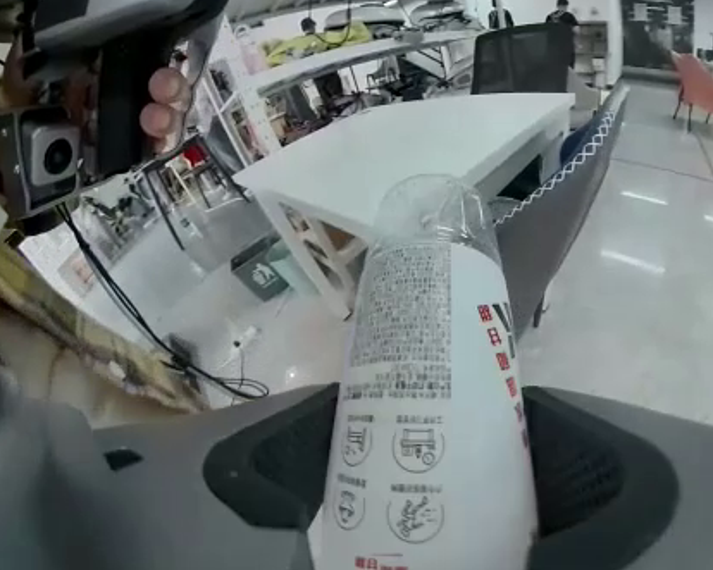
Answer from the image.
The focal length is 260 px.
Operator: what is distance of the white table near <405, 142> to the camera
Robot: 44.2 cm.
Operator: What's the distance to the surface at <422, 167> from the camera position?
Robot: 32.6 cm.
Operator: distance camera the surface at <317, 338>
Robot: 125.9 cm.
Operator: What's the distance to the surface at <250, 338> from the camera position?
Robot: 144.2 cm.
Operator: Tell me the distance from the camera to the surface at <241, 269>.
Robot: 148.2 cm.
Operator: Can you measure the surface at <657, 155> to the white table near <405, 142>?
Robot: 245.8 cm.
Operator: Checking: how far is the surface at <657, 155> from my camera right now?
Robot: 102.4 cm.
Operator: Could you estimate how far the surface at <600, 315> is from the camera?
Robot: 67.7 cm.
